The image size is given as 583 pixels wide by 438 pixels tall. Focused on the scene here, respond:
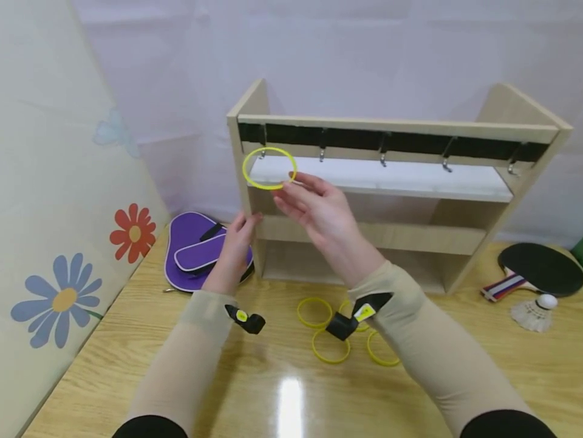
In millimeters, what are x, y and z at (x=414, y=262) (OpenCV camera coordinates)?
(285, 110, 689)

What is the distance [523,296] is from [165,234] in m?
0.813

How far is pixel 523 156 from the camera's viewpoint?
0.379 metres

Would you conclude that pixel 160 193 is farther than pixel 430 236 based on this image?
Yes

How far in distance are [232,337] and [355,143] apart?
42.1cm

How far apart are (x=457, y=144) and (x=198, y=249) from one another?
0.540 meters

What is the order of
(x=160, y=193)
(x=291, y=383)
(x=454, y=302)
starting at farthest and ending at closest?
(x=160, y=193), (x=454, y=302), (x=291, y=383)

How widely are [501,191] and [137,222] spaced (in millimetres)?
696

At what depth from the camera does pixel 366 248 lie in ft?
1.139

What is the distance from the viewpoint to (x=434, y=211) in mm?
695

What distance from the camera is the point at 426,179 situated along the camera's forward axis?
1.457 feet

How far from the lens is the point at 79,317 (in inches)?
20.47

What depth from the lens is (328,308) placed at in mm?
588

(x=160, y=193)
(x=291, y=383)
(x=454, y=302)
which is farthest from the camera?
(x=160, y=193)

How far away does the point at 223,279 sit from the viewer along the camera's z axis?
18.04 inches

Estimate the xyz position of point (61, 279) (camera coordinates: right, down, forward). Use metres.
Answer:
(-0.376, 0.108, 0.481)

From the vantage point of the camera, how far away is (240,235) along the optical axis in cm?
49.2

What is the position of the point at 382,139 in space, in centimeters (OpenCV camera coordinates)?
(11.7, -11.3, 38.4)

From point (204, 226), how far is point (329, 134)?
1.570 ft

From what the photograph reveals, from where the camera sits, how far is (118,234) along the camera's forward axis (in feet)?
2.003

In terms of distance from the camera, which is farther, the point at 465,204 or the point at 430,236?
the point at 465,204

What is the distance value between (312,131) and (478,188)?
263 millimetres
